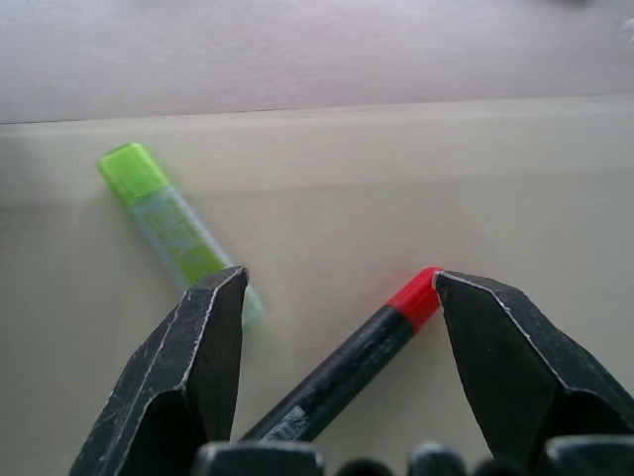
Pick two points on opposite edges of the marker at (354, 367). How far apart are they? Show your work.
Actual size ≈ 1.7 cm
Edge pixels: (336, 348), (367, 382)
Size in pixels = sqrt((367 - 336)^2 + (382 - 348)^2) = 46 px
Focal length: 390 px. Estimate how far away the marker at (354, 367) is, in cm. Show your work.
Distance = focal length * actual size / size in pixels = 390 * 1.7 / 46 = 14.4 cm
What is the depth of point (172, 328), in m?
0.07
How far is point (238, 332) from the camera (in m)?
0.09
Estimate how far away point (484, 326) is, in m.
0.08
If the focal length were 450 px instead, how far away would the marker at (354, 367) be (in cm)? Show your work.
Distance = focal length * actual size / size in pixels = 450 * 1.7 / 46 = 16.6 cm
